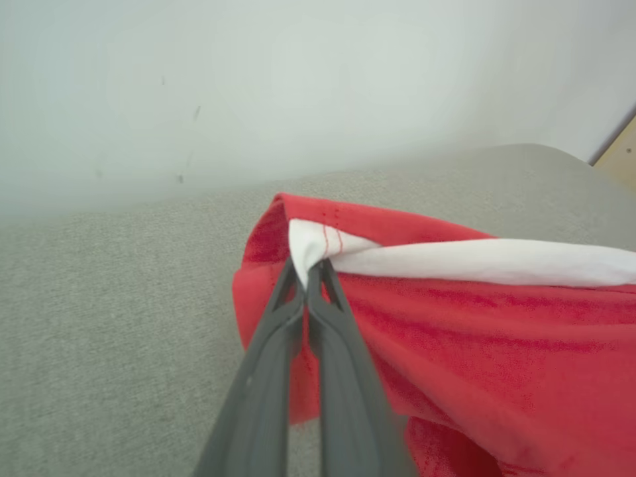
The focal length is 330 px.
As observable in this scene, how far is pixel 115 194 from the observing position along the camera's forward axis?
378 millimetres

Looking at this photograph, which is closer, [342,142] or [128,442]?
[128,442]

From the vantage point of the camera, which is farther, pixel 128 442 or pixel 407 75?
pixel 407 75

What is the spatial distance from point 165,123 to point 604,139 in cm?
121.9

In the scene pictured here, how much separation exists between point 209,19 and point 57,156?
0.210 meters

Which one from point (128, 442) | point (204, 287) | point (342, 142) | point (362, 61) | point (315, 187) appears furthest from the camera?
point (342, 142)

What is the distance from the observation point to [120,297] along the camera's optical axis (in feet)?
0.573

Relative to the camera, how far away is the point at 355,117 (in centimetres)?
47.3

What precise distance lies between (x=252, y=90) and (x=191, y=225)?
0.218 meters

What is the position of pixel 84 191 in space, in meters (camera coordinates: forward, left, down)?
(0.356, 0.270, -0.054)

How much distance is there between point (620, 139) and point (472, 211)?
106.9cm

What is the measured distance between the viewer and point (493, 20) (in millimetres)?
469

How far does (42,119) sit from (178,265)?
23.9cm

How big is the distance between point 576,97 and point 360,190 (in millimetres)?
748

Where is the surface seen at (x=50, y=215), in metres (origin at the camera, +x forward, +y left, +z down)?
(0.353, 0.310, -0.026)

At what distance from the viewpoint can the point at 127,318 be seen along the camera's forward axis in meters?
0.166

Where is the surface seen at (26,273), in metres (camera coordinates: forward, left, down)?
(0.176, 0.170, 0.021)

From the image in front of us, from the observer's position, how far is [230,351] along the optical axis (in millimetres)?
163

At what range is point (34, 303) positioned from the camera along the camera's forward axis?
0.163 meters

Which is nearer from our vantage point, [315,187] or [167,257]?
[167,257]

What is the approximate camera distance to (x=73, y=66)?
272 mm

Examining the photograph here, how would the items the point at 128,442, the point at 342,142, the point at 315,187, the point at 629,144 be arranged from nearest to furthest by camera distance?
the point at 128,442 → the point at 315,187 → the point at 342,142 → the point at 629,144

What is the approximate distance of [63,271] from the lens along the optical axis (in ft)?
0.595
